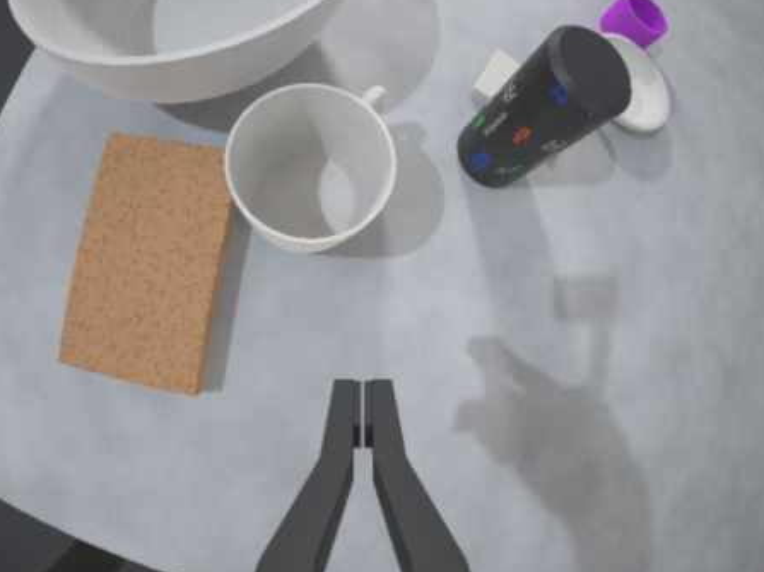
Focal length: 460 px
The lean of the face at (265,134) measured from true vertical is 6 deg.
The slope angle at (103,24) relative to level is 50 deg.
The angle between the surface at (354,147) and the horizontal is 84 deg.
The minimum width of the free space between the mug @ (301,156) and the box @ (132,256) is 5 mm.
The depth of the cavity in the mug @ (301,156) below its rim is 76 mm.
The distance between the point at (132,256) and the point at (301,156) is 126 mm.
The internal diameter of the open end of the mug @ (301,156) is 79 mm.
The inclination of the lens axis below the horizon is 77 deg.
